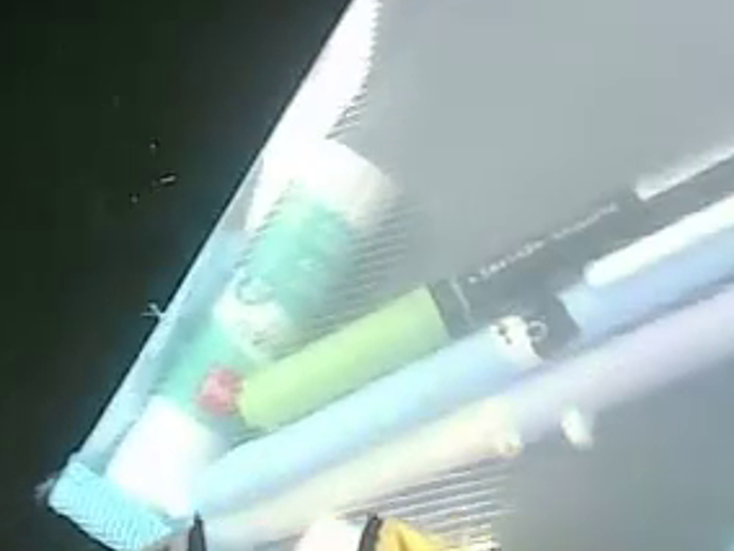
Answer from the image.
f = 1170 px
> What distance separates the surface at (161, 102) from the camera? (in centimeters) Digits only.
32.6
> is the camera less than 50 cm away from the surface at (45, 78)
Yep
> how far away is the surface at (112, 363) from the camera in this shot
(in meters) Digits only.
0.273
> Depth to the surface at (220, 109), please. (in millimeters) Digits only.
323
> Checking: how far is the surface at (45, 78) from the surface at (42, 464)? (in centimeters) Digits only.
12.4
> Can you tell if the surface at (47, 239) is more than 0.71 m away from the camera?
Nope
